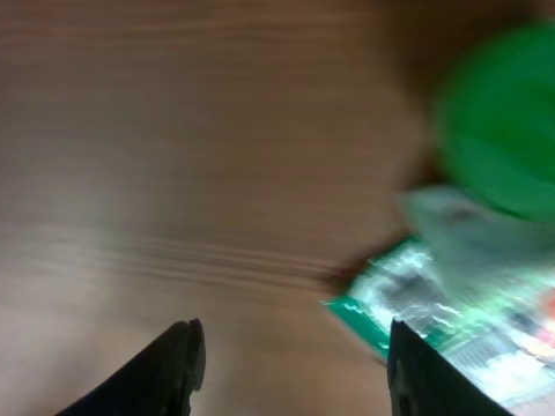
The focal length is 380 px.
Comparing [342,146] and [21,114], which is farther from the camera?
[21,114]

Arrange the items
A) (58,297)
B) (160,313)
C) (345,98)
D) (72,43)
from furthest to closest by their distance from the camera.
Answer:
(58,297)
(160,313)
(72,43)
(345,98)

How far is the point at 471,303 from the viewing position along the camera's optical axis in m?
0.182

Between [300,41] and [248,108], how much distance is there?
0.050m

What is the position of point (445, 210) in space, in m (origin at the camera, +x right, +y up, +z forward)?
(0.095, -0.002, 0.208)

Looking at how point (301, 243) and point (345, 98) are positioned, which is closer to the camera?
point (345, 98)

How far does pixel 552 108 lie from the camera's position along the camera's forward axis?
0.398ft

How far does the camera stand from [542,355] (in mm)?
220

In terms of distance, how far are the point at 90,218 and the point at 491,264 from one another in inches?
10.96

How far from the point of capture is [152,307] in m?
0.318

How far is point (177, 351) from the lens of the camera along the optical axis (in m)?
0.084

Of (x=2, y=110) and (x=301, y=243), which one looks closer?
(x=301, y=243)

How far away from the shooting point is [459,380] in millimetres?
65

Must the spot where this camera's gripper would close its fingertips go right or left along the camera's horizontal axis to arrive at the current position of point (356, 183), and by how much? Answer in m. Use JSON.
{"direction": "right", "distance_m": 0.047}

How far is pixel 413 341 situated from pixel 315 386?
255mm

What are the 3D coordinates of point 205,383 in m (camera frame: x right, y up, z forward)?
(-0.065, -0.158, 0.339)

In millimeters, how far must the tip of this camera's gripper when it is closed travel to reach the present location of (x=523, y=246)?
134

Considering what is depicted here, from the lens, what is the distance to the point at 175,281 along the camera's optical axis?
300mm

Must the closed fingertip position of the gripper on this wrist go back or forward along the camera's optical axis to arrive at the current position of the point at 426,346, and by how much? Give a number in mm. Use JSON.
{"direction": "back", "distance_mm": 17}

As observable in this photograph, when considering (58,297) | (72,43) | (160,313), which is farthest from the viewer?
(58,297)

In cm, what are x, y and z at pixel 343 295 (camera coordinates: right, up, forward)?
(4.7, -6.2, 26.4)

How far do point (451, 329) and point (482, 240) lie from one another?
84mm

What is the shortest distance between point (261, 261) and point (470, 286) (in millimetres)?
139

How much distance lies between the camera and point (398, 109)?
209 millimetres

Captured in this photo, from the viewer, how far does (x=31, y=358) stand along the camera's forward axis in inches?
15.47

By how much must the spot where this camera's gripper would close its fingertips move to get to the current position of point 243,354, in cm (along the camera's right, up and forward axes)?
(-3.0, -8.7, 21.8)

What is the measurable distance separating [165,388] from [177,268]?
0.224 m
